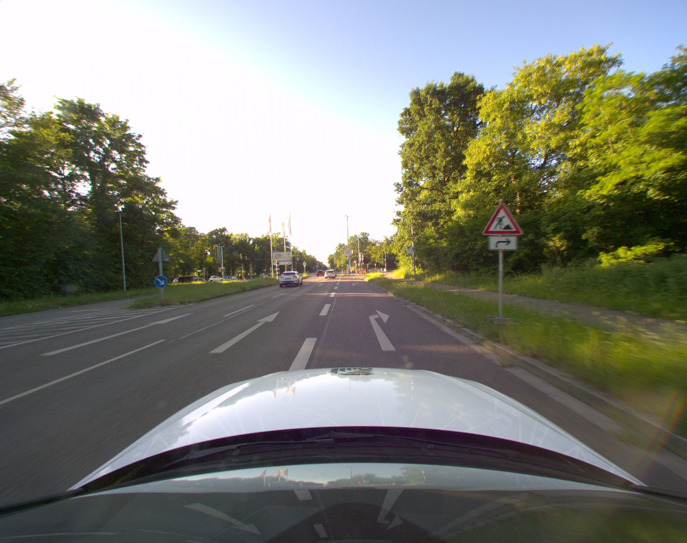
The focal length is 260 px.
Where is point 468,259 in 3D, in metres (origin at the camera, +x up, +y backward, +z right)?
(0.74, -18.55, 8.71)

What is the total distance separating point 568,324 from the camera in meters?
4.63

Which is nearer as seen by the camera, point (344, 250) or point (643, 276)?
point (643, 276)

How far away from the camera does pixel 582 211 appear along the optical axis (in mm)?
15496

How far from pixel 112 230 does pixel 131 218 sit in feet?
9.46

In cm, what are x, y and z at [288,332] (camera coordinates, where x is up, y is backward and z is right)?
(-157, -651, -151)

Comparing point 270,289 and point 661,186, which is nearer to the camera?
point 661,186

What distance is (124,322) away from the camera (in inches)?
334

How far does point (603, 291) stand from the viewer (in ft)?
26.0

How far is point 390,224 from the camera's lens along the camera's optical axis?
35893 millimetres

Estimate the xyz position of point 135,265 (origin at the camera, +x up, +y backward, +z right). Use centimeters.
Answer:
(53, -3188, -2636)

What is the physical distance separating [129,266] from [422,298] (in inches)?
1337

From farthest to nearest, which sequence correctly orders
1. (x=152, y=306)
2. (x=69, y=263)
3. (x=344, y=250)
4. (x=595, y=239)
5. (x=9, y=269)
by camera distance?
(x=344, y=250)
(x=69, y=263)
(x=9, y=269)
(x=595, y=239)
(x=152, y=306)

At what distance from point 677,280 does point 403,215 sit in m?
27.2

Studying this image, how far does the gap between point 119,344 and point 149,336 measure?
2.27 feet

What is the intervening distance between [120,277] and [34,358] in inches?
1174

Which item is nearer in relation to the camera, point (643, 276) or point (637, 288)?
point (637, 288)

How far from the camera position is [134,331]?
7.10 m

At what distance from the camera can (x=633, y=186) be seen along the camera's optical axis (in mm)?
13169

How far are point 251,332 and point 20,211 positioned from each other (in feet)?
84.3

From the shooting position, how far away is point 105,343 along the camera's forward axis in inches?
232

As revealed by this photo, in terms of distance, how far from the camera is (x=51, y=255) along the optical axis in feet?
64.8

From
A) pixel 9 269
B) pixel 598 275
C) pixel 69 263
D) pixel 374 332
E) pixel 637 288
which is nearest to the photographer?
pixel 374 332
